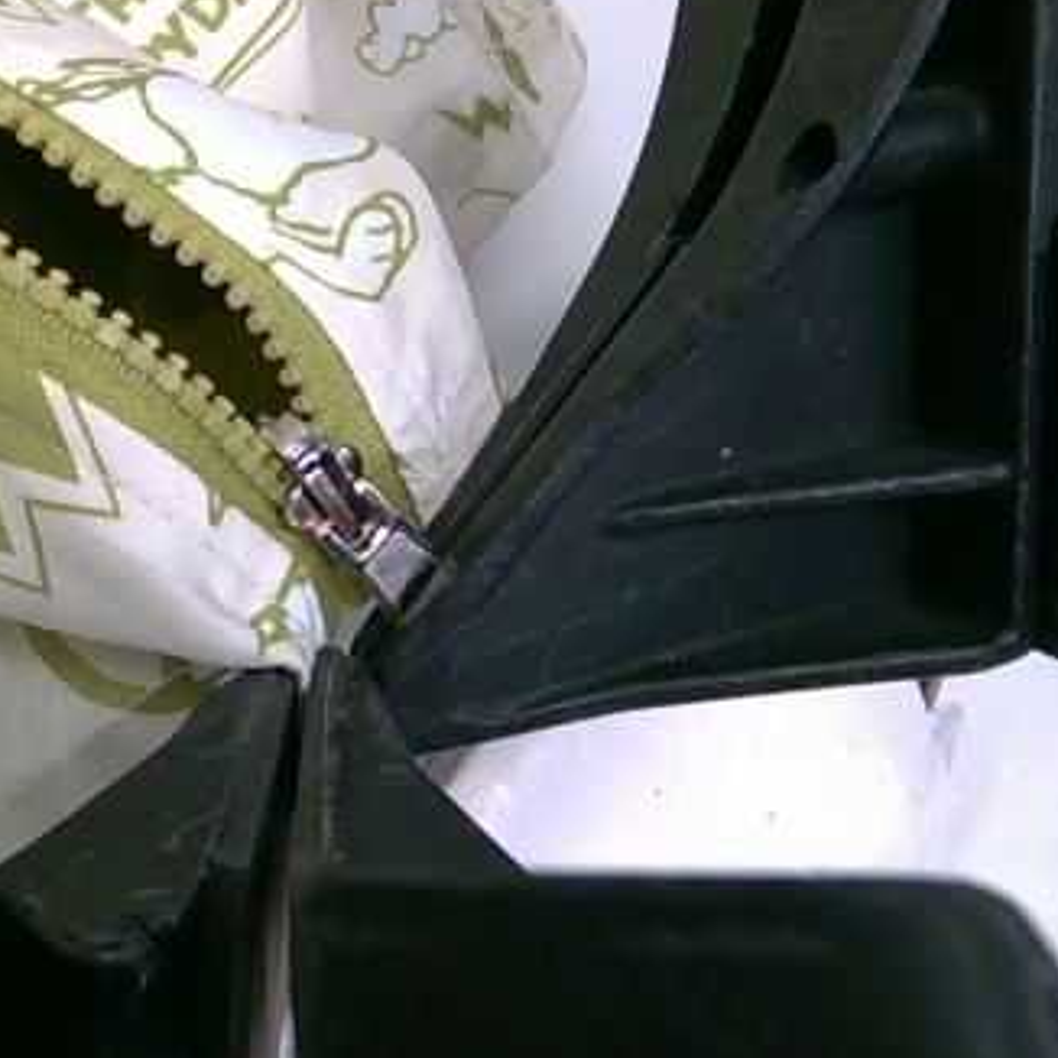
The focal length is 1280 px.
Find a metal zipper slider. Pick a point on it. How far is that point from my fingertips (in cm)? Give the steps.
Where the fingertips would meet: pixel (301, 680), depth ≈ 14.9 cm
Metal zipper slider: pixel (348, 517), depth ≈ 14.5 cm
Forward = object depth - fingertip depth = 14.5 - 14.9 = -0.4 cm
Right of the fingertips ≈ 0.6 cm
Down from the fingertips ≈ -1.9 cm
Distance = √(forward² + right² + down²) = √((-0.4)² + 0.6² + (-1.9)²) = 2.0 cm
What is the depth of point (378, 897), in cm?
3.5
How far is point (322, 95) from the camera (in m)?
0.235
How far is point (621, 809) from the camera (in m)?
0.283
